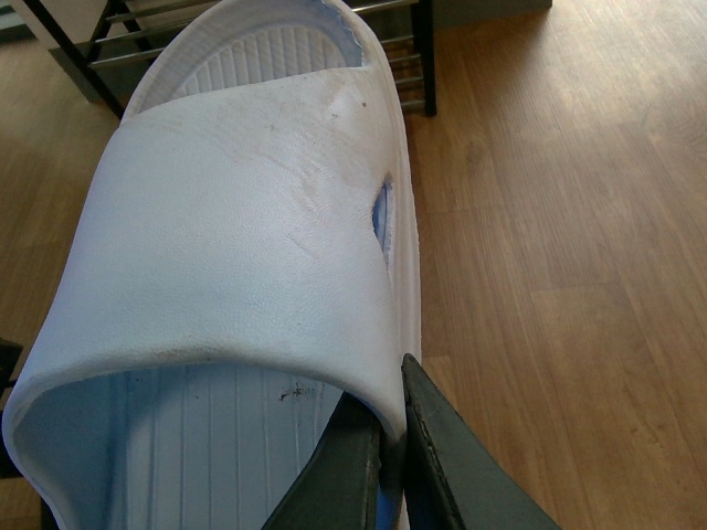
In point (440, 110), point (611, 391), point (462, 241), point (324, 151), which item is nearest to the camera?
point (324, 151)

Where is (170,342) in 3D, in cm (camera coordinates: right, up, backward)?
(-2.9, -1.1, -6.9)

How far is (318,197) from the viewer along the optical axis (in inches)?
3.40

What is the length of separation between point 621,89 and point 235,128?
83.3 cm

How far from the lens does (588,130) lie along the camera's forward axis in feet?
2.26

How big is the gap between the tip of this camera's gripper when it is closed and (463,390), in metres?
0.46

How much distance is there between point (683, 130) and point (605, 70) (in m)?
0.18

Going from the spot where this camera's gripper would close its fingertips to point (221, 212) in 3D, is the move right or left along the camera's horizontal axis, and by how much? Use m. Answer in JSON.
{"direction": "left", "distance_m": 0.033}

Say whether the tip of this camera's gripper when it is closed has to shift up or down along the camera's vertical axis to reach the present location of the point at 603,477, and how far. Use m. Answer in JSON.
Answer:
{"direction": "down", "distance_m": 0.194}

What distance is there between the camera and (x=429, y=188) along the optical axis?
2.234ft

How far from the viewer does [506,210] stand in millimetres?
639

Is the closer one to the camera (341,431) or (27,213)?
(341,431)

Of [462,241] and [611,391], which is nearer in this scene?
[611,391]

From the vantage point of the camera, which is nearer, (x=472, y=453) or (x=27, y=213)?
(x=472, y=453)

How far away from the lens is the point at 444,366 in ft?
1.78

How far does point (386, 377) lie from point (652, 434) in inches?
20.79

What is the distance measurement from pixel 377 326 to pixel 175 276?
1.45 inches

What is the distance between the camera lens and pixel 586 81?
750mm

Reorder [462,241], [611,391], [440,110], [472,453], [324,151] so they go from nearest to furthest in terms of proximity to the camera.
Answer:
[472,453] → [324,151] → [611,391] → [462,241] → [440,110]

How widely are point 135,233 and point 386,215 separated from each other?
5.3 centimetres

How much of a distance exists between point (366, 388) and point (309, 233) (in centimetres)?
2.9

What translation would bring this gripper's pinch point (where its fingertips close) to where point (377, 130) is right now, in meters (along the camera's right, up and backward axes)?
(-0.002, 0.056, -0.005)

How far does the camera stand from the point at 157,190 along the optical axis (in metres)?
0.09

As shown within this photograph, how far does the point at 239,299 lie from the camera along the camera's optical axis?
0.235ft

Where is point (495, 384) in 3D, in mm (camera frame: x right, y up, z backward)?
(167, -136, -519)

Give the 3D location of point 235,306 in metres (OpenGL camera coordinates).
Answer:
(-0.019, -0.006, -0.071)

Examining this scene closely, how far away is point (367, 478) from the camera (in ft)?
0.20
